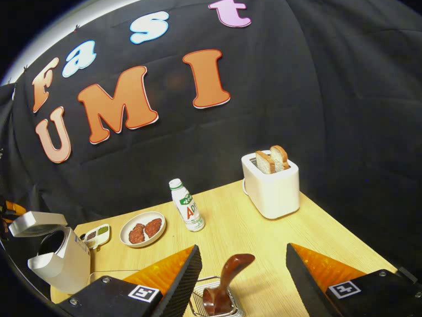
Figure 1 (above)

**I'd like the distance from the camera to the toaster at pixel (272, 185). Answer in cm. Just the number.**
42.3

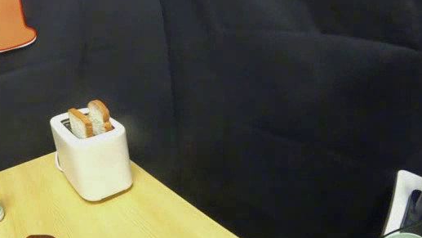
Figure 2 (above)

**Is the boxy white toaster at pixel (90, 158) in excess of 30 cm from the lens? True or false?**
true

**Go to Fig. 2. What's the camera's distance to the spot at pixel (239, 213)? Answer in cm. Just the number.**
93.4

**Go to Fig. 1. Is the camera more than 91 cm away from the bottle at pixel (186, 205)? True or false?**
false

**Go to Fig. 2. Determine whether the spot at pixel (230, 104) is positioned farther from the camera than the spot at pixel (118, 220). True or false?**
true

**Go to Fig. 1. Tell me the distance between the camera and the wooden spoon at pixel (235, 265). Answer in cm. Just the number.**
18.0

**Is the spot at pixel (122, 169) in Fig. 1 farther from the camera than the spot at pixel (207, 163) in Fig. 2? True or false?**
false

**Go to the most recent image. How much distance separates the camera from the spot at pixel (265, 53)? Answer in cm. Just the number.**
70.7

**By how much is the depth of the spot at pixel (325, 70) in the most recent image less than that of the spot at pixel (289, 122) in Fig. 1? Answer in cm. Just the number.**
12.6

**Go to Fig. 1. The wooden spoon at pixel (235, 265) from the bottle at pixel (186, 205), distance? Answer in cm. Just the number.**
33.1

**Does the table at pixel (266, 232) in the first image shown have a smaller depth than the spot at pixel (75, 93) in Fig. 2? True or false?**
true

